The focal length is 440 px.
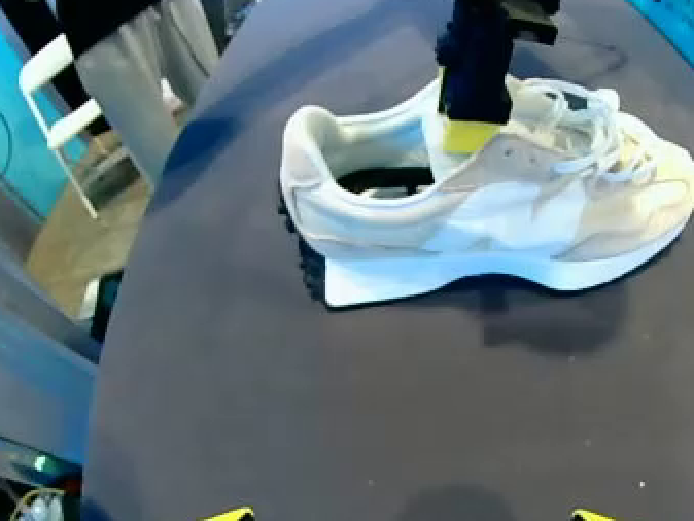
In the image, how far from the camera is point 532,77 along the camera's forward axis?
40.7cm

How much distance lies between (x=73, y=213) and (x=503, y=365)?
2.33 meters

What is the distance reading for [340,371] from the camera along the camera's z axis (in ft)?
0.87

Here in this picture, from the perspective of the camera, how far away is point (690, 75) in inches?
15.13

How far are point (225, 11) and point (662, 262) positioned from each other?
94.76 inches

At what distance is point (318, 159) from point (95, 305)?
971mm

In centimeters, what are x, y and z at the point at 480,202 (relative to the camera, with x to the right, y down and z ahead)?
(6.8, -3.2, 21.7)

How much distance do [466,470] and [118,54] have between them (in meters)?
1.21

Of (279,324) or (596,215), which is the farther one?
(279,324)

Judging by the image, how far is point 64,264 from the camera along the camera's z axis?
5.674ft

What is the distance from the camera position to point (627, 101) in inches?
14.29

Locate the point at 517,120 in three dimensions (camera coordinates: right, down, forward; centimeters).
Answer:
(9.8, -8.9, 24.0)

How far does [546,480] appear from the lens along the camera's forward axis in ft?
0.65

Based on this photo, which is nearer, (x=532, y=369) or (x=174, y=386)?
(x=532, y=369)

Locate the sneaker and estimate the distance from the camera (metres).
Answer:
[489, 204], 0.218 metres

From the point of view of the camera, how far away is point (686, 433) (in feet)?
0.61

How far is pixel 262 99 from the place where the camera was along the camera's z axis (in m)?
0.49

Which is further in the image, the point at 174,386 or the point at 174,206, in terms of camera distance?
the point at 174,206
